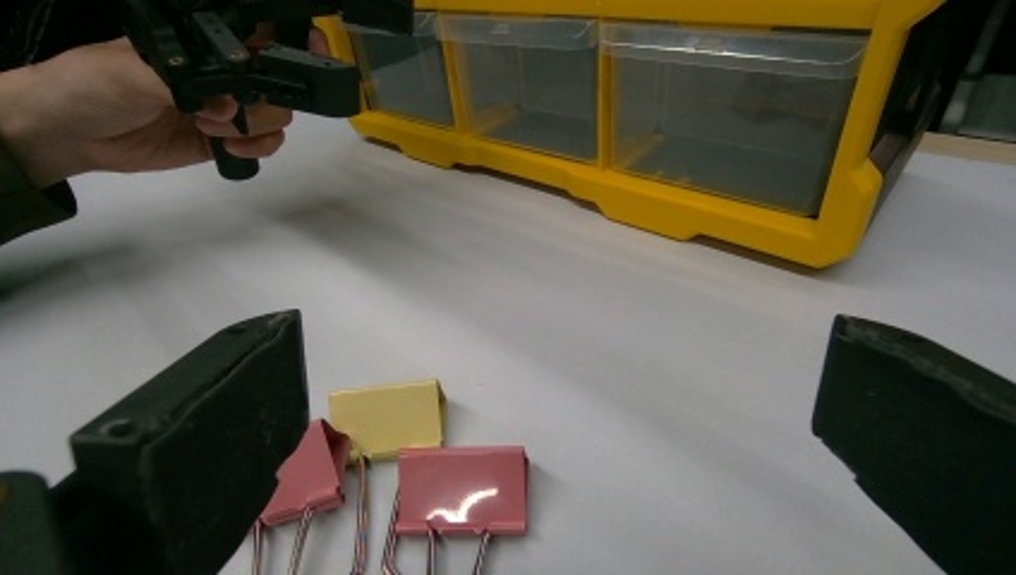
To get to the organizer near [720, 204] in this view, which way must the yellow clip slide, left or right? right
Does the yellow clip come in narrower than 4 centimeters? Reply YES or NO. YES
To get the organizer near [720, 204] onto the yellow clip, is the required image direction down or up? down
